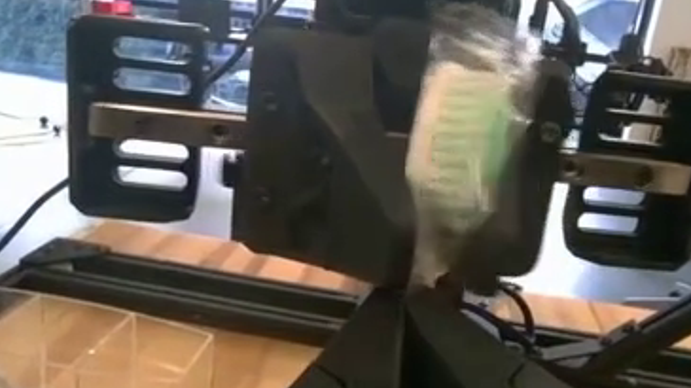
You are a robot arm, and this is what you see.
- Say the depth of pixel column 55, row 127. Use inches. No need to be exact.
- 155 in, roughly.
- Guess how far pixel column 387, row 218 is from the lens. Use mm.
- Around 104 mm.
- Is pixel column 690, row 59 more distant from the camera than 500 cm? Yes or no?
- no
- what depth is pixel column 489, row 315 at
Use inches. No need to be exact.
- Maybe 21 in.
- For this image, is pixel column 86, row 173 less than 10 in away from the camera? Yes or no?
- yes
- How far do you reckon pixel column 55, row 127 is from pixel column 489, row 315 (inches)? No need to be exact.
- Straight line: 156 in.
